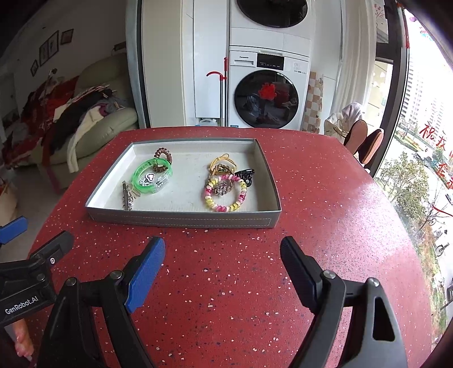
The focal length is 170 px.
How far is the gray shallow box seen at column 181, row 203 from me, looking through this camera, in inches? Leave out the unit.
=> 10.4
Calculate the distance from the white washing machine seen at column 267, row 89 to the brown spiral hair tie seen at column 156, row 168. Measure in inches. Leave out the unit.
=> 44.9
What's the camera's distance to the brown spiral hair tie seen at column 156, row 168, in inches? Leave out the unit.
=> 12.4
